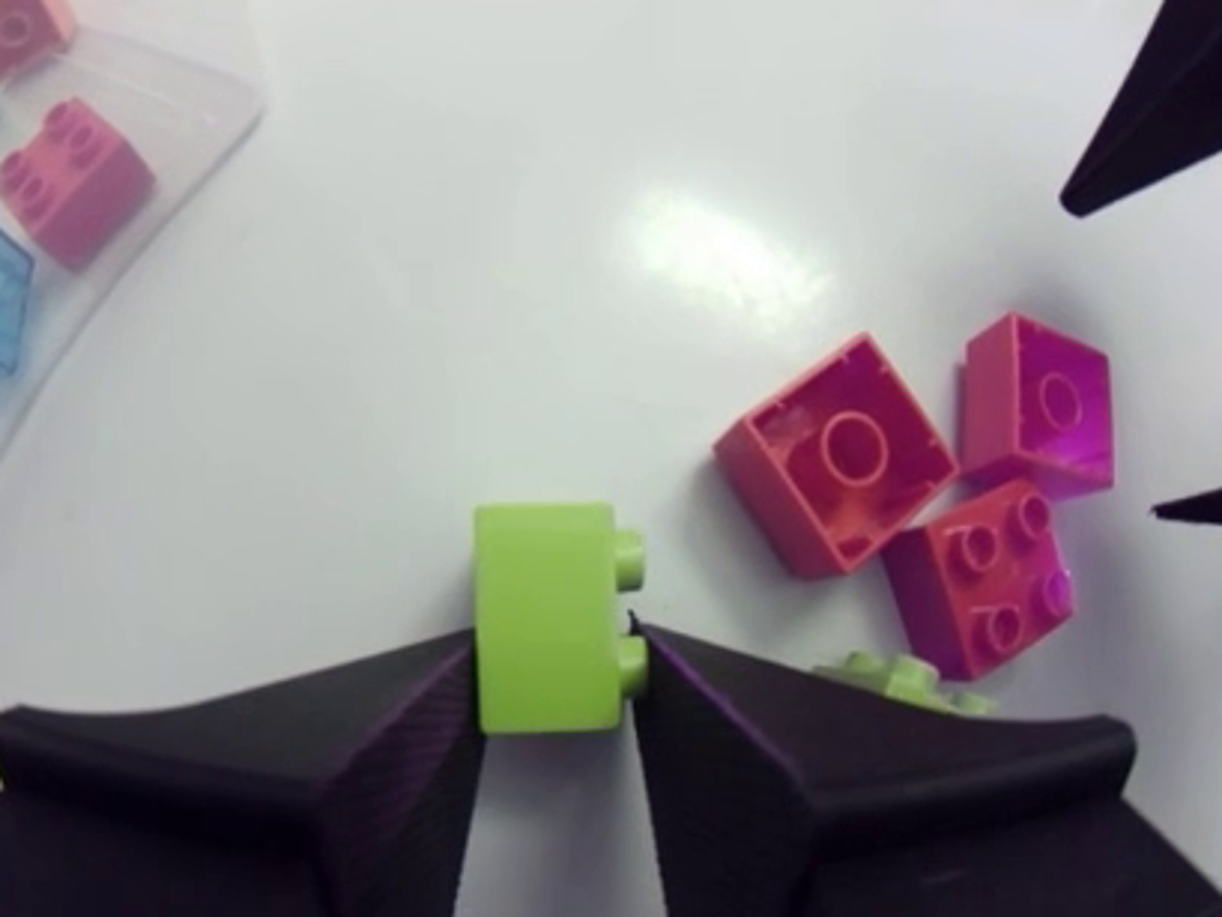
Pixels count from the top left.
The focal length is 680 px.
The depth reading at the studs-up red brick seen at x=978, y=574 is 105 mm.
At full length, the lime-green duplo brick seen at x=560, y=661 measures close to 31 mm.
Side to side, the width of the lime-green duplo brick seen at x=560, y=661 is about 19 mm.
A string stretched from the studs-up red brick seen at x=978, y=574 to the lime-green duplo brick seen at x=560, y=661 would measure 78 mm.
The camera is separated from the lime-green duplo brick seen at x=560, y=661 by 88 mm.
